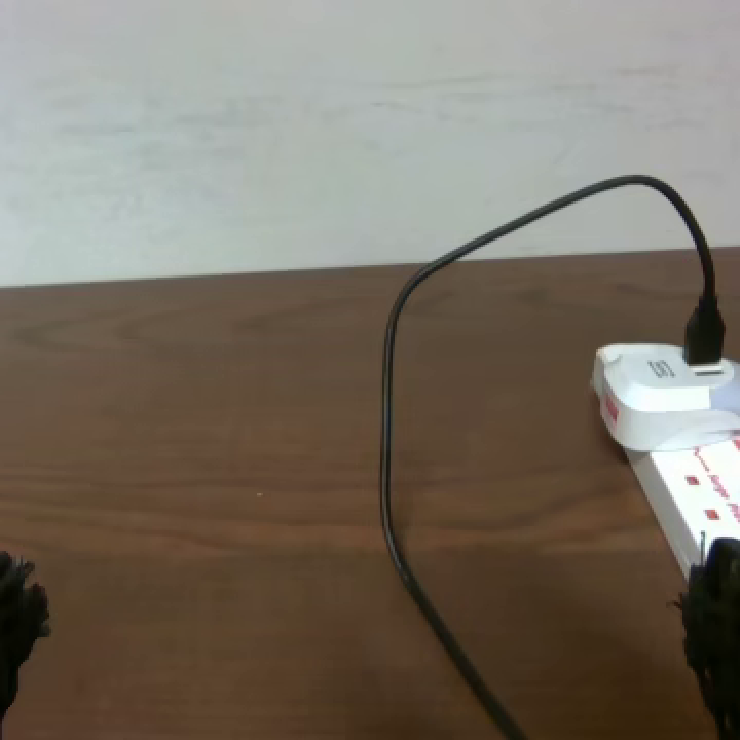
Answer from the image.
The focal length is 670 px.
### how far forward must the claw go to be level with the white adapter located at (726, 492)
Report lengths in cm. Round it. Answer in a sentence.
The forward distance from the fingertips along the gripper's pointing direction to the white adapter located at (726, 492) is 18 centimeters.

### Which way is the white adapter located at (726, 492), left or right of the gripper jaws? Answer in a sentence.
The side of the gripper that the white adapter located at (726, 492) is on is the right.

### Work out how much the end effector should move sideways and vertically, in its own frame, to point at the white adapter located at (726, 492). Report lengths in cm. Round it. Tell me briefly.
Shift 17 centimeters to the right and 11 centimeters down.

